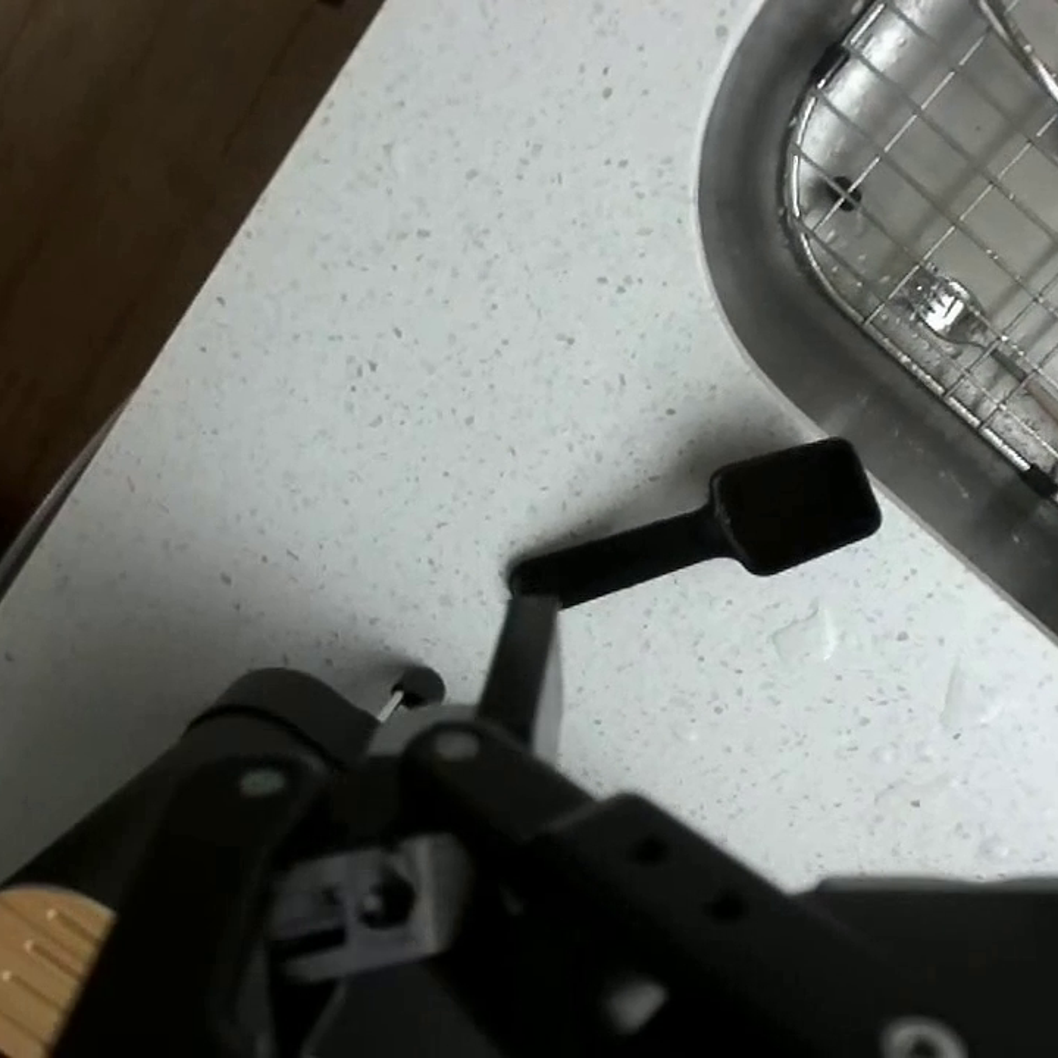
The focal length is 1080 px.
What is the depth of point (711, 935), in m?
0.082
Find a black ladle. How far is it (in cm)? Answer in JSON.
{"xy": [792, 509], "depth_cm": 38.6}
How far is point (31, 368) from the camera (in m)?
1.514
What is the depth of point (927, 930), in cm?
9.2
